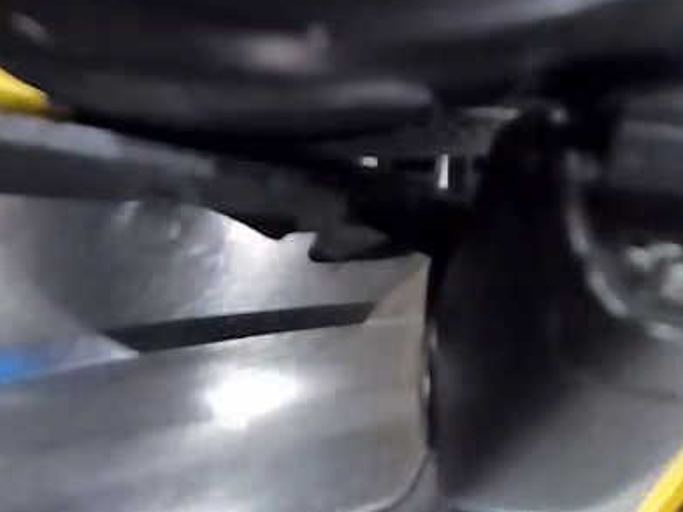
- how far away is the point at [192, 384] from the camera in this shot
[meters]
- ~0.077 meters
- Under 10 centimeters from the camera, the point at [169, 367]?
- yes
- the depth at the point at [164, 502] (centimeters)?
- ~7.5 centimeters
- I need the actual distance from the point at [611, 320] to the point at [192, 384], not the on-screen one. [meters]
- ~0.058 meters
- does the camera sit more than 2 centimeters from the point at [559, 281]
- yes
